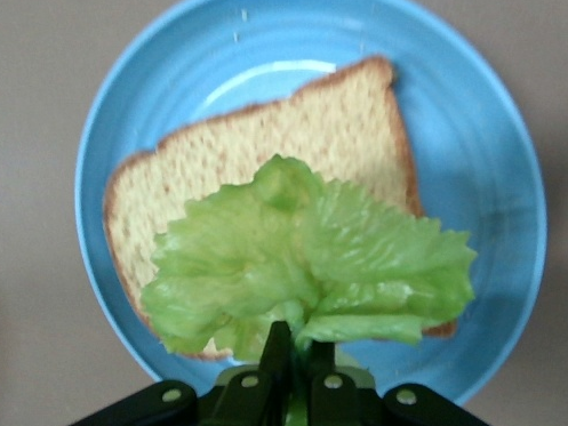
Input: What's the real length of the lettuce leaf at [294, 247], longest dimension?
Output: 10.6 centimeters
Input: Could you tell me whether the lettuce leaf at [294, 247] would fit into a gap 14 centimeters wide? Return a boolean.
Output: true
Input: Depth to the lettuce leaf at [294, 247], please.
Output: 14.4 centimeters
